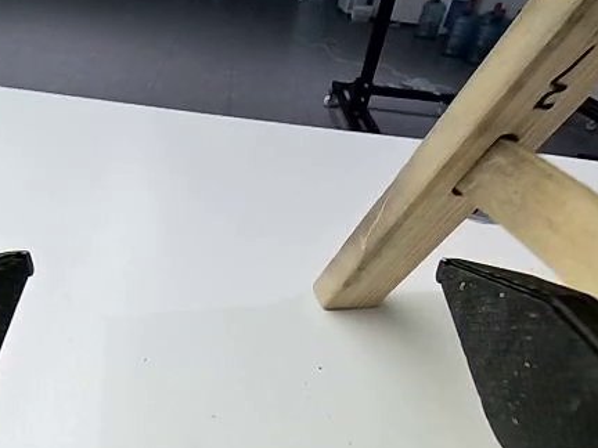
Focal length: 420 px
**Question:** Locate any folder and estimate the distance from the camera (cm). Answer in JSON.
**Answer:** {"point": null, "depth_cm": null}

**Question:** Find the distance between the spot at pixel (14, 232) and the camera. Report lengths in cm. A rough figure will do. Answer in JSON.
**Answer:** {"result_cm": 24}

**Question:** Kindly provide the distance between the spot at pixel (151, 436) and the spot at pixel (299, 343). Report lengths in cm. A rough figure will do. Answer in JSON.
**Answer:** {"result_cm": 8}

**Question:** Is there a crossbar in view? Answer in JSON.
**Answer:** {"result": true}

